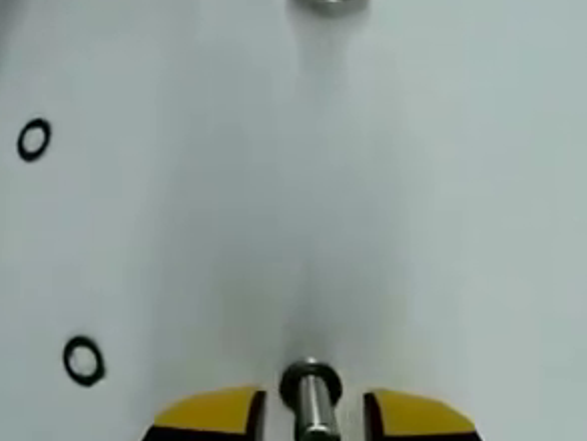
the spot at (265, 249) depth estimate: 0.15 meters
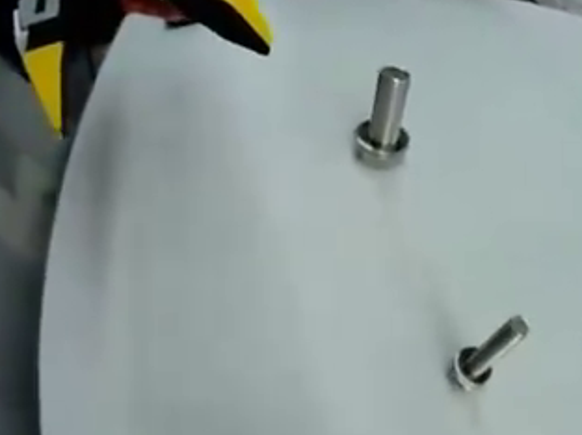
the spot at (357, 218) depth estimate: 0.23 meters
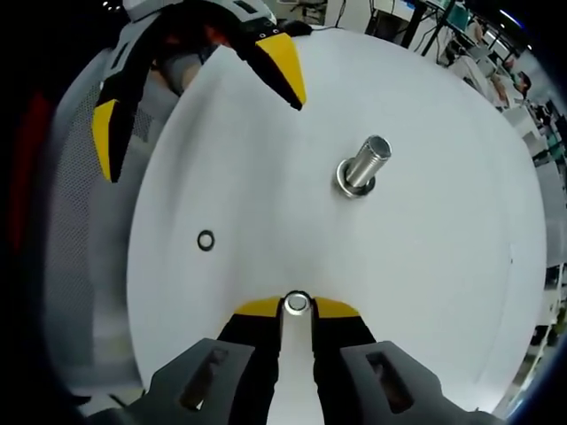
the spot at (223, 269) depth estimate: 0.15 meters
